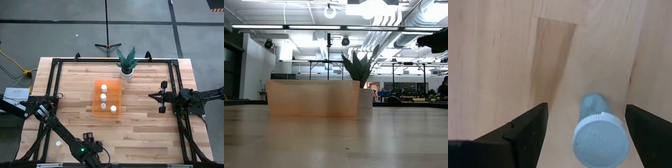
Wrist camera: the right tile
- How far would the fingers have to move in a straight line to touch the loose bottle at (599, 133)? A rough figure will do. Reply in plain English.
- From the end effector fingertips to the loose bottle at (599, 133) it is 0.03 meters.
